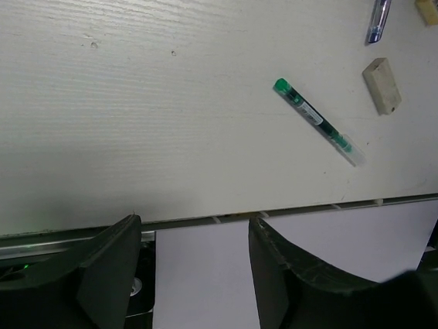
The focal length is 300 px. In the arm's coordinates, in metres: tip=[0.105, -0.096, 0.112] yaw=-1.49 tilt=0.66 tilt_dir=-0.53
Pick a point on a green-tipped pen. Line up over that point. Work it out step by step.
Green-tipped pen: at (317, 121)
Spot straight below the gripper: (144, 167)
Error right in the image: about 0.158 m
Error up in the image: about 0.029 m
Image right, in the arm's axes = (cos(yaw), sin(yaw)) = (cos(-1.49), sin(-1.49)) = (0.081, -0.997)
Image up, in the arm's axes = (-sin(yaw), cos(yaw)) = (0.997, 0.081)
Move = error right * image right + error up * image up = 0.158 * (0.081, -0.997) + 0.029 * (0.997, 0.081) = (0.042, -0.155) m
Target = tip + move = (0.105, -0.096) + (0.042, -0.155) = (0.147, -0.251) m
Length of the move = sqrt(0.042^2 + (-0.155)^2) = 0.161 m
Lined up before moving (within 0.02 m)? 0.161 >= 0.02, so no
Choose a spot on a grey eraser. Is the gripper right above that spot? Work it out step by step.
Grey eraser: at (380, 86)
Spot straight below the gripper: (144, 167)
Error right in the image: about 0.227 m
Error up in the image: about 0.060 m
Image right, in the arm's axes = (cos(yaw), sin(yaw)) = (cos(-1.49), sin(-1.49)) = (0.081, -0.997)
Image up, in the arm's axes = (-sin(yaw), cos(yaw)) = (0.997, 0.081)
Move = error right * image right + error up * image up = 0.227 * (0.081, -0.997) + 0.060 * (0.997, 0.081) = (0.078, -0.221) m
Target = tip + move = (0.105, -0.096) + (0.078, -0.221) = (0.183, -0.317) m
Length of the move = sqrt(0.078^2 + (-0.221)^2) = 0.234 m
Lined up (within 0.02 m)? 0.234 >= 0.02, so no
